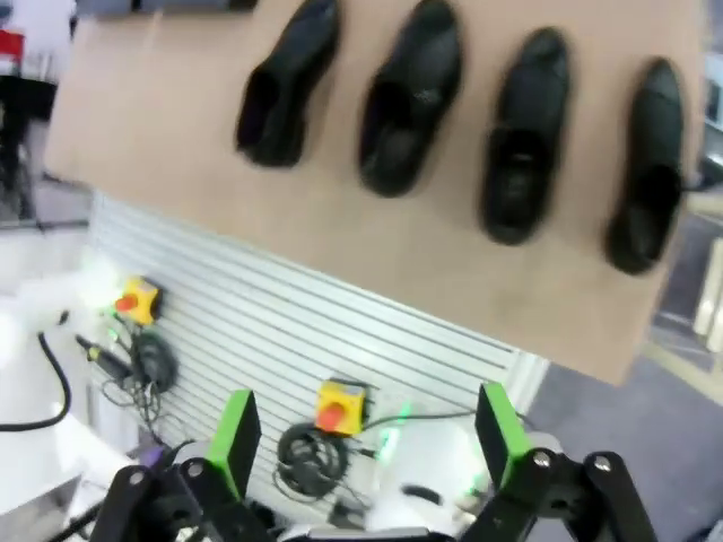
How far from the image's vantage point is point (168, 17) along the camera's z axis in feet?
1.883

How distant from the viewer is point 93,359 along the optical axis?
92.6cm

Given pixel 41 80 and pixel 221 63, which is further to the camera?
pixel 41 80

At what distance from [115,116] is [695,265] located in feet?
5.699

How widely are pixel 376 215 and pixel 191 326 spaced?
51.9 cm

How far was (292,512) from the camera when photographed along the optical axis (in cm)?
81.1

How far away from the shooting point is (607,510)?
70 mm

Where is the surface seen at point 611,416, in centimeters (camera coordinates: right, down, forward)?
(92.3, 51.3, 127.8)

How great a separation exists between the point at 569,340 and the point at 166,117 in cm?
69.9

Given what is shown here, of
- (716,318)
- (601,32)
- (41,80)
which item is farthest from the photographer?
(41,80)

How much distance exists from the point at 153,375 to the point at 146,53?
69.1 centimetres

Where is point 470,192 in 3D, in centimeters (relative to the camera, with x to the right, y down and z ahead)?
(12.9, -10.4, 48.0)

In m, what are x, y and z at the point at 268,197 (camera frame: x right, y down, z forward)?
(-0.135, -0.115, 0.563)

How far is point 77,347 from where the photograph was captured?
972 millimetres

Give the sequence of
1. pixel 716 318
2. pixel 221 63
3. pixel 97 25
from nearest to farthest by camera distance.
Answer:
pixel 221 63
pixel 97 25
pixel 716 318

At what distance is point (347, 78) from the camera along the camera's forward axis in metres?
0.503

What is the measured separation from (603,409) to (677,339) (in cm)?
38.3

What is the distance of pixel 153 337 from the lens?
0.852 metres

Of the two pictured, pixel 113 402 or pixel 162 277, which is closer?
pixel 162 277

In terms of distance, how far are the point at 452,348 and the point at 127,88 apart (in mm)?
754

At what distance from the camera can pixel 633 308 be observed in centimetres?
43.7

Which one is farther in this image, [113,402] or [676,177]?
[113,402]

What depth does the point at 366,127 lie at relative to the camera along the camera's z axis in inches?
16.52
